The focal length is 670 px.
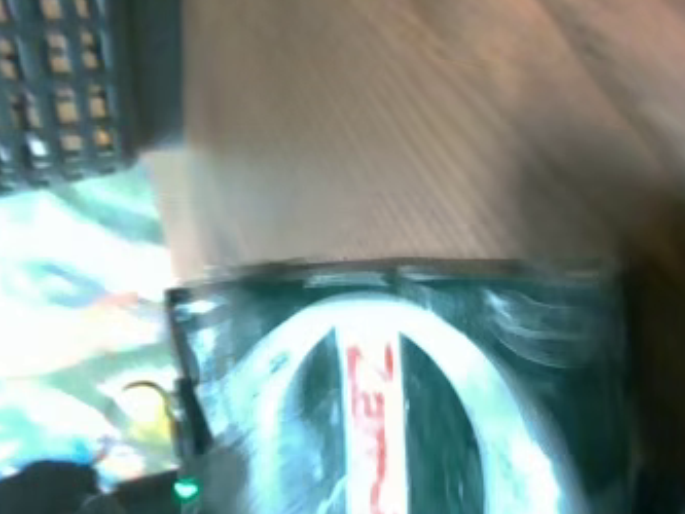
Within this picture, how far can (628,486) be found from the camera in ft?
0.30

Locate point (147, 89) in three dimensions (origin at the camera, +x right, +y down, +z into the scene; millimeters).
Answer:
(-126, -108, 441)

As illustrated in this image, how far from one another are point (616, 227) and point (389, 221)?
78 mm

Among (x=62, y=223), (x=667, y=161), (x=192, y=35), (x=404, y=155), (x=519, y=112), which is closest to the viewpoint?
(x=667, y=161)

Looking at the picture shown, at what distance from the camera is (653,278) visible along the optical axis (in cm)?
8.7

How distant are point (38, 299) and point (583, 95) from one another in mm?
1073

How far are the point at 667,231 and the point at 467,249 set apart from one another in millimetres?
51

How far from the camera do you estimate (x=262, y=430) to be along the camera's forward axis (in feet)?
0.39

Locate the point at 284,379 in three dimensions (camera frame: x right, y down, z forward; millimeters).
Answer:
(-10, 22, 119)

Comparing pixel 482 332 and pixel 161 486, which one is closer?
pixel 482 332

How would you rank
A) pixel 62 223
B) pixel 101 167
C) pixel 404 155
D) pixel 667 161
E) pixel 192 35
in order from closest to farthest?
pixel 667 161
pixel 404 155
pixel 192 35
pixel 101 167
pixel 62 223

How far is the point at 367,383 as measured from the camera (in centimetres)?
10.7

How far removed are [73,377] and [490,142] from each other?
3.892ft

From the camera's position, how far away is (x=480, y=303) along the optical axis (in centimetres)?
9.5

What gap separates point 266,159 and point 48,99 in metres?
0.21

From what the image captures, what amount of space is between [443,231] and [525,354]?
0.05 m

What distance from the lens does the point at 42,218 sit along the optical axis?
37.57 inches

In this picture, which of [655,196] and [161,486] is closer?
[655,196]

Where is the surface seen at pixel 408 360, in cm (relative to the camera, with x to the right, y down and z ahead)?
(1.0, 1.6, 10.2)

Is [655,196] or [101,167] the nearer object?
[655,196]

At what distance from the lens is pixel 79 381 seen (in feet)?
3.89

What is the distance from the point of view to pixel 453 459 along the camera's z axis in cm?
9.8

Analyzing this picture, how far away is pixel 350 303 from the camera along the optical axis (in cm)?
10.9
